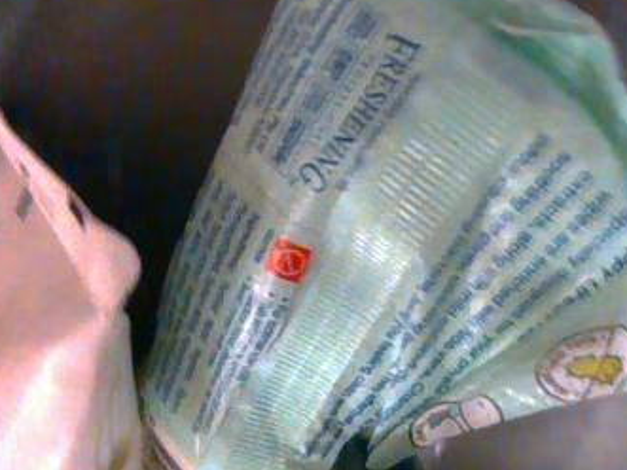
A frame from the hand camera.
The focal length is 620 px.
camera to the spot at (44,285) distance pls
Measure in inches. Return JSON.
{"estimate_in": 3.6}
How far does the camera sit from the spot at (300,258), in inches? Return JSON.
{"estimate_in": 3.5}
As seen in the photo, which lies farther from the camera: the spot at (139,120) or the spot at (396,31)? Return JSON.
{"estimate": "spot at (139,120)"}
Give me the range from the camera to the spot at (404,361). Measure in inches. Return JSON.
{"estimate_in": 3.3}
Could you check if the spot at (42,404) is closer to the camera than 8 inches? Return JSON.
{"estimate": true}
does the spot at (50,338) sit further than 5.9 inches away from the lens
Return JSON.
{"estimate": false}
